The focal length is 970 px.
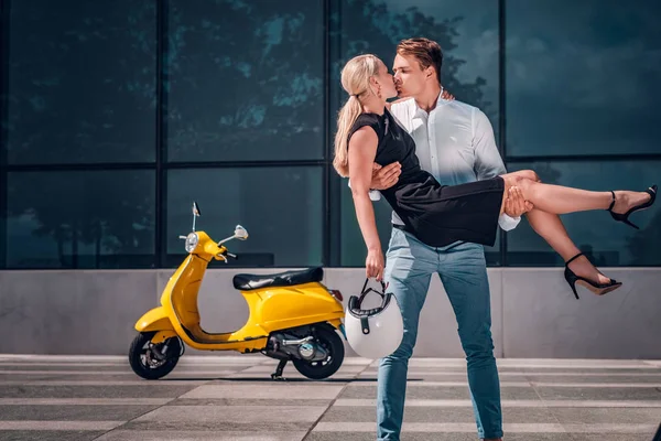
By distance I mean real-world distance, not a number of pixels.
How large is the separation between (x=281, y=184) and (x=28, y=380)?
13.6ft

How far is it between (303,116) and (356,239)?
1.64m

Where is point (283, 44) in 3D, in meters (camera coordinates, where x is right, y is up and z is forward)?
(-0.57, 2.15, 11.80)

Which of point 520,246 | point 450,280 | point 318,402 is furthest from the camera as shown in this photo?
point 520,246

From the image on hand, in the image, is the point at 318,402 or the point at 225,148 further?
the point at 225,148

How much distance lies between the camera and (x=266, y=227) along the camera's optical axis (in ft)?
38.2

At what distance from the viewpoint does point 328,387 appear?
801cm

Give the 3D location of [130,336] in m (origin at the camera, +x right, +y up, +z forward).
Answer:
(-2.39, -1.39, 11.56)

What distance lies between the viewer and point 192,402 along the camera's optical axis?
7.00 metres

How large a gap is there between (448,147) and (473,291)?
0.65 meters

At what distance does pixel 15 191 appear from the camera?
12.3 meters

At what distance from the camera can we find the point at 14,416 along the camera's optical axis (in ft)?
20.9

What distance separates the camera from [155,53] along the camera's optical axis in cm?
1196

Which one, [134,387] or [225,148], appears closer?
[134,387]

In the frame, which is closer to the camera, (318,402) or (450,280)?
(450,280)

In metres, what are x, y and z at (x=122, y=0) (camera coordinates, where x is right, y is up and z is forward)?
(-2.60, 2.76, 12.12)

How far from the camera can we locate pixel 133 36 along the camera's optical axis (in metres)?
12.1

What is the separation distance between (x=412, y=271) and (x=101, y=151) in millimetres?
8550

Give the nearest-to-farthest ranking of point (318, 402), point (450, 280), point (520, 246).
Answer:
point (450, 280) < point (318, 402) < point (520, 246)

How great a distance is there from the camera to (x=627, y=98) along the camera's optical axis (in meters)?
11.3

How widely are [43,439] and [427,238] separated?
2.68 meters

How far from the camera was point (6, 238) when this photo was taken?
12.3 meters

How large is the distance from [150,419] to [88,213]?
6363mm
